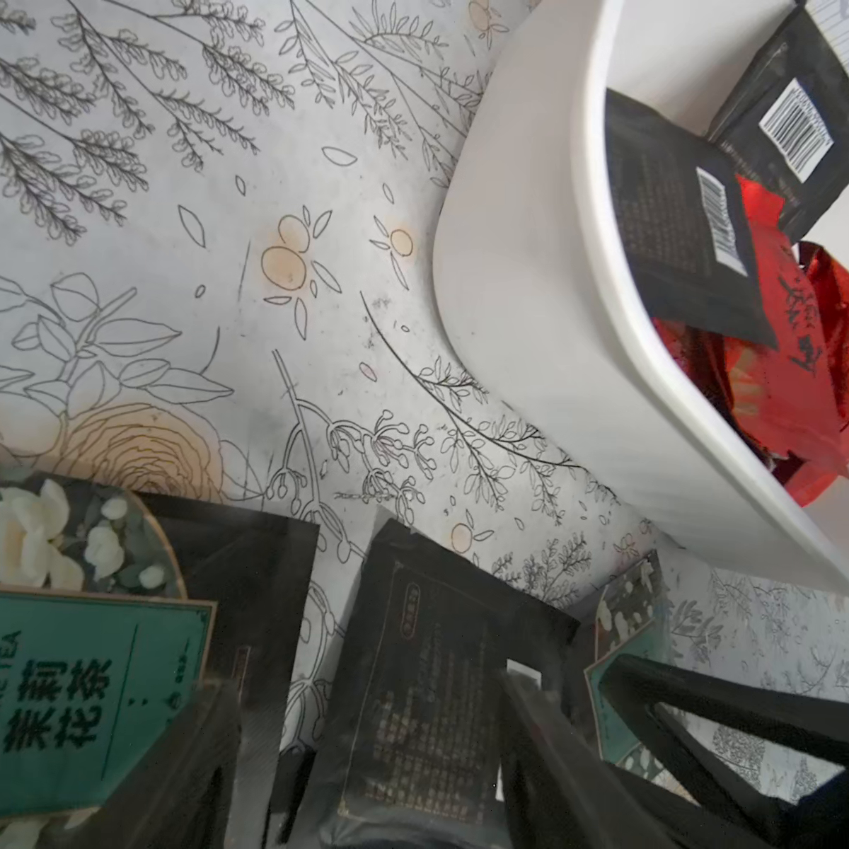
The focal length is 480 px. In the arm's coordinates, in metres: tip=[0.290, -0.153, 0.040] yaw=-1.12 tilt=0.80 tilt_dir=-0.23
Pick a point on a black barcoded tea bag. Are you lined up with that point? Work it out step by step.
Black barcoded tea bag: pixel (796, 131)
Where the gripper would land, going straight down: (300, 660)
Error right in the picture ≈ 0.172 m
Error up in the picture ≈ 0.163 m
Picture right, in the arm's axes = (cos(yaw), sin(yaw)) = (cos(-1.12), sin(-1.12)) = (0.436, -0.900)
Picture up, in the arm's axes = (-sin(yaw), cos(yaw)) = (0.900, 0.436)
Move = error right × picture right + error up × picture up = 0.172 × (0.436, -0.900) + 0.163 × (0.900, 0.436) = (0.222, -0.084) m
Goal = tip + move = (0.290, -0.153) + (0.222, -0.084) = (0.512, -0.237) m
Length of the move = √(0.222² + (-0.084)²) = 0.237 m
Lined up (within 0.02 m)? 0.237 ≥ 0.02, so no
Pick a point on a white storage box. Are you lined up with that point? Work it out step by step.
White storage box: pixel (550, 331)
Where the gripper would land, going straight down: (300, 660)
Error right in the picture ≈ 0.045 m
Error up in the picture ≈ 0.074 m
Picture right, in the arm's axes = (cos(yaw), sin(yaw)) = (cos(-1.12), sin(-1.12)) = (0.436, -0.900)
Picture up, in the arm's axes = (-sin(yaw), cos(yaw)) = (0.900, 0.436)
Move = error right × picture right + error up × picture up = 0.045 × (0.436, -0.900) + 0.074 × (0.900, 0.436) = (0.086, -0.008) m
Goal = tip + move = (0.290, -0.153) + (0.086, -0.008) = (0.376, -0.161) m
Length of the move = √(0.086² + (-0.008)²) = 0.086 m
Lined up (within 0.02 m)? 0.086 ≥ 0.02, so no
